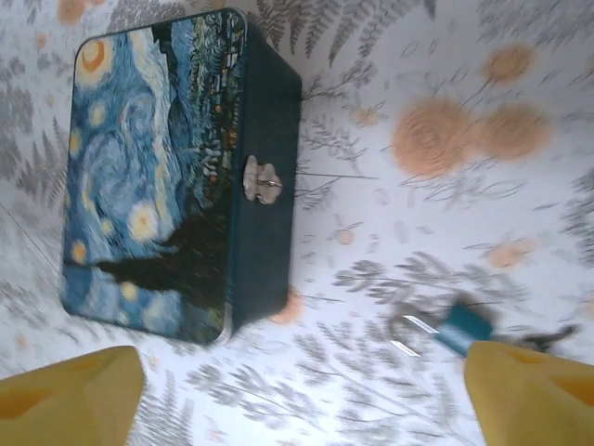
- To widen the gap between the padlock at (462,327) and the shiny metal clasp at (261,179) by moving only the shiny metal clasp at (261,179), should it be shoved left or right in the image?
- Left.
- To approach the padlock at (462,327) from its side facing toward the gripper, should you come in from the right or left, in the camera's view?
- Left.
